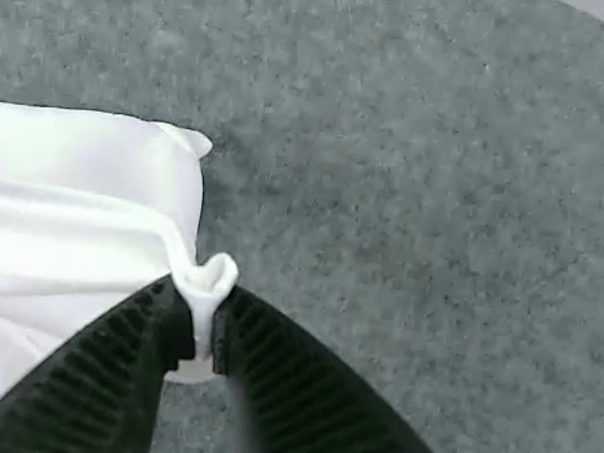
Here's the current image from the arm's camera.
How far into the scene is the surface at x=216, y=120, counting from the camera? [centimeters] approximately 28.9cm
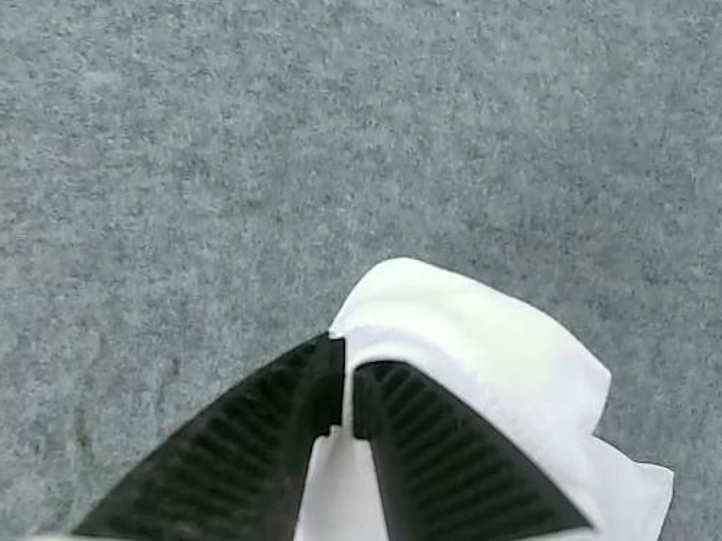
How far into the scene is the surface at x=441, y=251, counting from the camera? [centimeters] approximately 30.4cm
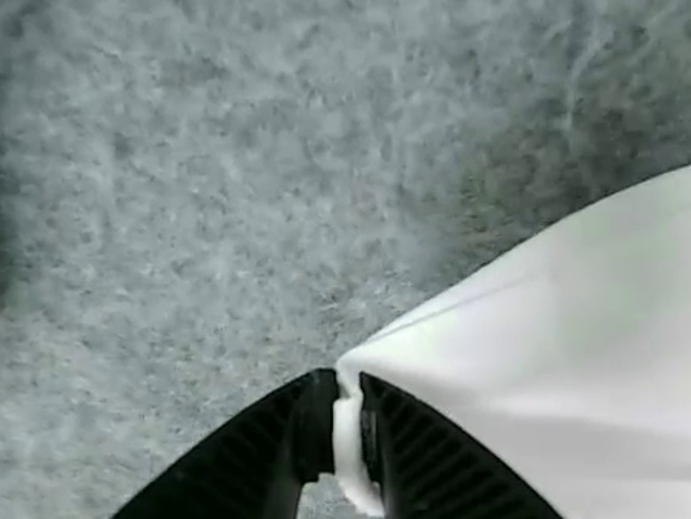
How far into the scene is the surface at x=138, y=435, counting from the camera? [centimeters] approximately 18.3cm
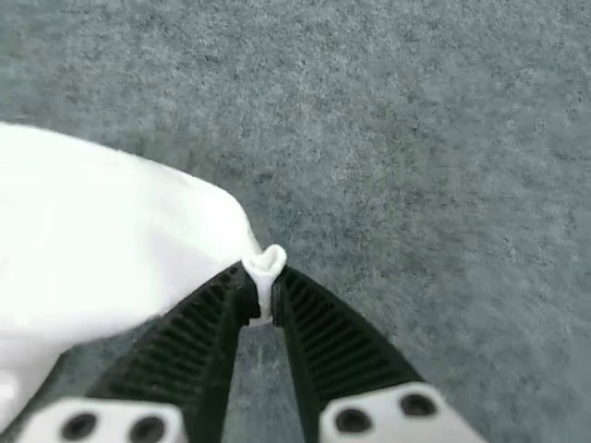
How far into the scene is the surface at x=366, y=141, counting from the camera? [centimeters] approximately 20.4cm
